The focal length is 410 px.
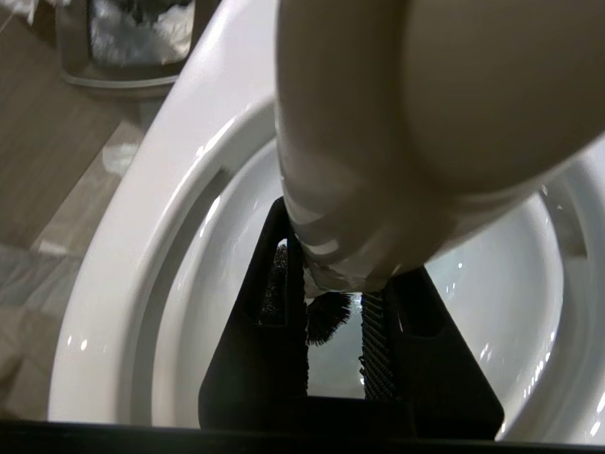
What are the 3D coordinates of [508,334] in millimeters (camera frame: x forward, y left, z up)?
(331, -166, -87)

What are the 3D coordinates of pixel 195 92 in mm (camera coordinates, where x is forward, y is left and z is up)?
(269, 72, 90)

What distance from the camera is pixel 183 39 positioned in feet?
1.687

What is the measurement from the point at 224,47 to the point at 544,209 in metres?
0.265

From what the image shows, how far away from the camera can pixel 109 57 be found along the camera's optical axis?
431 millimetres

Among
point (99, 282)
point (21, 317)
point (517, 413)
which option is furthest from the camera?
point (21, 317)

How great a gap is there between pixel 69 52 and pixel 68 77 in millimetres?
28

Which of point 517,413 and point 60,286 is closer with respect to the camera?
point 517,413

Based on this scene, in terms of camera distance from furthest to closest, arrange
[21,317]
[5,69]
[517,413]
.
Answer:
1. [21,317]
2. [5,69]
3. [517,413]

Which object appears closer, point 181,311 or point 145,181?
point 145,181

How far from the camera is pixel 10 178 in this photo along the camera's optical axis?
1.908 ft

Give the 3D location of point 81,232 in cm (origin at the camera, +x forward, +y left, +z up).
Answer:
(69.9, 39.0, -1.0)

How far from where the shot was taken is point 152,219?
0.262 metres

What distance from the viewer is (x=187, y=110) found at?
0.268 meters

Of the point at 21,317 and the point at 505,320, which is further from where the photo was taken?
the point at 21,317

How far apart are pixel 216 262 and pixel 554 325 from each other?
26.9 centimetres

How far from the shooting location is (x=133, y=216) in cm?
26.3

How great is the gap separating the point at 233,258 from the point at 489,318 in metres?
0.228

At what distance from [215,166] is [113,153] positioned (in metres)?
0.523

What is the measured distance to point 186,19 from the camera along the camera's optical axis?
0.524m

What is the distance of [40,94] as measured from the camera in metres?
0.544

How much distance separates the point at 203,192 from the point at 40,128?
0.440 meters

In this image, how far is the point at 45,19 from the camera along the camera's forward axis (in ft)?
1.467
